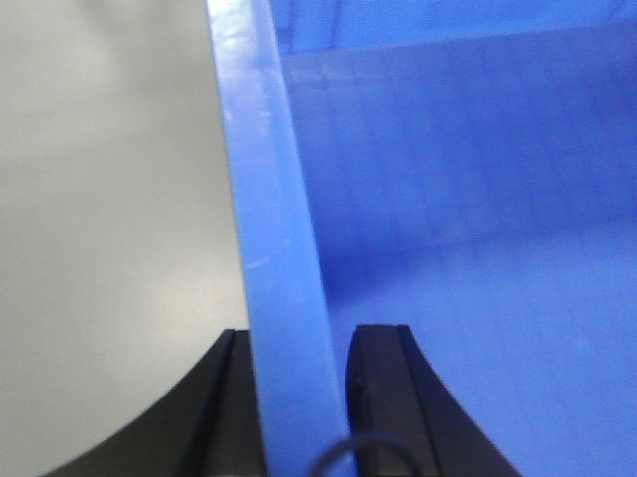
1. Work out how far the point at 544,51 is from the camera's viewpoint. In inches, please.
12.5 inches
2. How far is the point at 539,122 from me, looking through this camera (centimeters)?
30.4 centimeters
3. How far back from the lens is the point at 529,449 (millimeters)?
237 millimeters
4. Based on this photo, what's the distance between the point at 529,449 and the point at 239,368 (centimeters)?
20.2 centimeters
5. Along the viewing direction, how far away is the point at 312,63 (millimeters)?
304 millimeters
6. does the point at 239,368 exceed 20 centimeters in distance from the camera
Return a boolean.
false
